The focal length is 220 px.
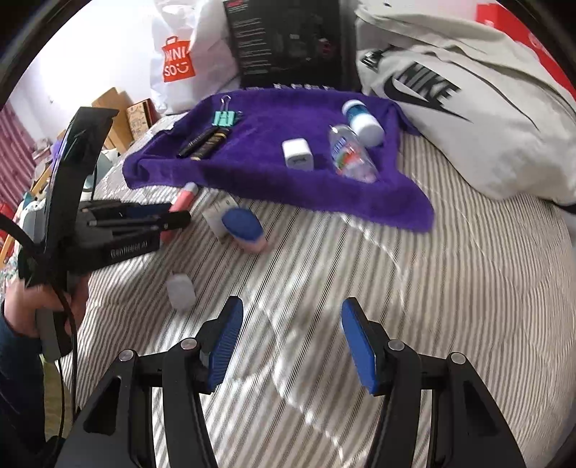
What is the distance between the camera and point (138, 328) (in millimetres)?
159

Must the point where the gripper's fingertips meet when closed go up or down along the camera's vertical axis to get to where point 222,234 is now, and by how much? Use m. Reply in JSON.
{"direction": "up", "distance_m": 0.046}

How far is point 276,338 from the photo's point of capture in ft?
0.489

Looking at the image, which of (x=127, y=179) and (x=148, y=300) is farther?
(x=127, y=179)

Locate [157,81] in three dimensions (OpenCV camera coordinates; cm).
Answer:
(-31.2, -37.5, 33.3)

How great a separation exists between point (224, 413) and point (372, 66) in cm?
44.5

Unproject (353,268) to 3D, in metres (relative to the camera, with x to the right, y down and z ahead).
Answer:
(0.048, 0.019, 0.170)

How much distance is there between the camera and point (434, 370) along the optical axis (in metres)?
0.061

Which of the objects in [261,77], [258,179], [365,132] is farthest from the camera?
[261,77]

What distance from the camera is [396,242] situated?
0.579ft

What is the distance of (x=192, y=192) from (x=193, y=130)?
0.169m

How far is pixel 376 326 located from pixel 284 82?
434mm

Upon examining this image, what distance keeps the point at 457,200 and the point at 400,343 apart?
0.203 m

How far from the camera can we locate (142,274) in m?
0.191

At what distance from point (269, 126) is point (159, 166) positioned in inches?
6.46

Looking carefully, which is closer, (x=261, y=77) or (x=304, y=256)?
(x=304, y=256)

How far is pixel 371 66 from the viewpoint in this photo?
24.1 centimetres

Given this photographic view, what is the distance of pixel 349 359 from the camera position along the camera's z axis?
13.5cm

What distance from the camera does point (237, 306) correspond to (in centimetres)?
10.8

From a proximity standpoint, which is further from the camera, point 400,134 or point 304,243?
point 400,134

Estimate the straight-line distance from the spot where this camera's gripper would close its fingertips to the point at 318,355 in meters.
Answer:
0.045

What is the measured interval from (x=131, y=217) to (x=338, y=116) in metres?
0.302

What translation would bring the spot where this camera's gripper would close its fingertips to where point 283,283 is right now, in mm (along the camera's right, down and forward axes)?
(-8, -6, 41)

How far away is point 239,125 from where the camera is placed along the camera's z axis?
0.303 m

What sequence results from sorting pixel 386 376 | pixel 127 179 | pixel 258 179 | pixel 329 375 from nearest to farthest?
pixel 386 376 → pixel 329 375 → pixel 258 179 → pixel 127 179

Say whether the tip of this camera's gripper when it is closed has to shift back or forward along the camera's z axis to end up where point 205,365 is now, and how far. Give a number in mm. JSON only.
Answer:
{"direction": "back", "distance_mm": 62}

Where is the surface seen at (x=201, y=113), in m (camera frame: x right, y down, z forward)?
(-0.163, -0.233, 0.321)
